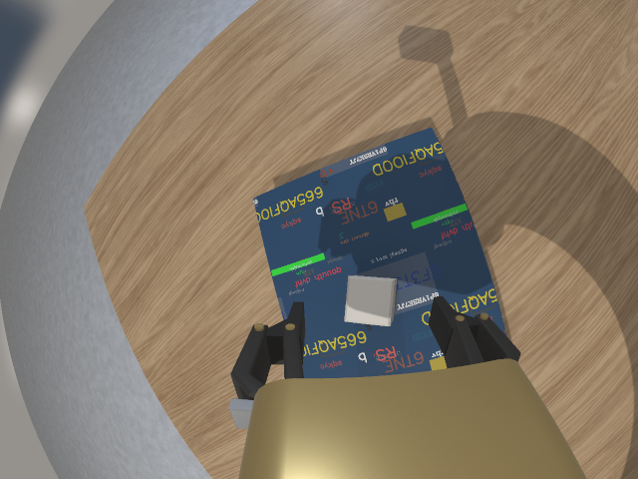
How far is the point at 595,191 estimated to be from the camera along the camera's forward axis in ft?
0.605

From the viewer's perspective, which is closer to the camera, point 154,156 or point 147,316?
point 147,316

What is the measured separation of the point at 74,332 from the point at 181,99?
193.8 centimetres

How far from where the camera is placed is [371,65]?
0.888ft

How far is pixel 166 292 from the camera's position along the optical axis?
12.69 inches

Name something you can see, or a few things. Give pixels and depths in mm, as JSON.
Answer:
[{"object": "book", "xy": [376, 235], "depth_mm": 215}, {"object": "cube", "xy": [370, 300], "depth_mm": 181}]

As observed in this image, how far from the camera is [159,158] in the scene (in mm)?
357

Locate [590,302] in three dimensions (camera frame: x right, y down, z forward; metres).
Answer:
(0.244, 0.057, 0.177)

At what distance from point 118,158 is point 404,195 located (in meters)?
0.455

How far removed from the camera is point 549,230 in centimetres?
20.0

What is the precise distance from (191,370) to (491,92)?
444 mm

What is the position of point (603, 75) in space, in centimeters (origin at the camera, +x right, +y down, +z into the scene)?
(32.4, -18.7, 18.0)

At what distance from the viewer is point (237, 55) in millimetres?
335

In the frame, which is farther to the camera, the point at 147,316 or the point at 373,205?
the point at 147,316

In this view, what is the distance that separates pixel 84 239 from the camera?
1410 millimetres

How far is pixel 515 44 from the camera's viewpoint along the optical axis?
0.220 metres

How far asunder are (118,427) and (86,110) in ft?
7.640
